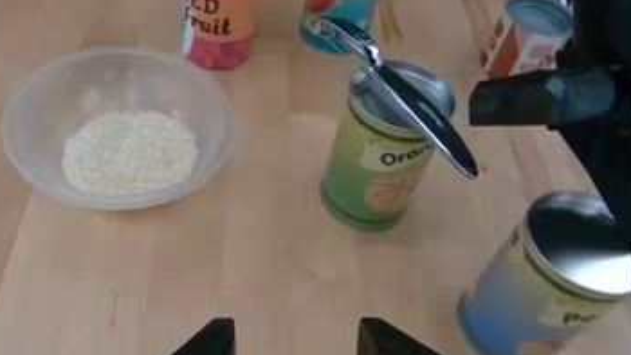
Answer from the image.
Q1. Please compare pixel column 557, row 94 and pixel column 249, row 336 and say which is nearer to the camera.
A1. Pixel column 557, row 94 is closer.

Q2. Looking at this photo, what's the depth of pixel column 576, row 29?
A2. Pixel column 576, row 29 sits about 12 in away.

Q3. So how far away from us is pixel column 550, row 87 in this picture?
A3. Looks like 11 in.

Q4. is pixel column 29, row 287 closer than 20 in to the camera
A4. yes

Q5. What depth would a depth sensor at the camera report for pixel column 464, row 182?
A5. Depth: 19 in.

